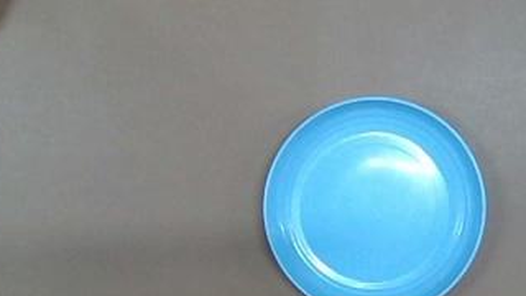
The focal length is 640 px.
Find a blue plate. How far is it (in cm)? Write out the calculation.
Location: (375, 208)
Edges: (263, 208), (485, 208)
Size in pixels = 485 - 263 = 222 px
Real size ≈ 19.8 cm
Depth = focal length × real size / size in pixels = 640 × 19.8 / 222 = 57.1 cm
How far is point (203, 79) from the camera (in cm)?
58.6
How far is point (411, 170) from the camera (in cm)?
57.7
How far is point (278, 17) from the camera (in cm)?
57.6
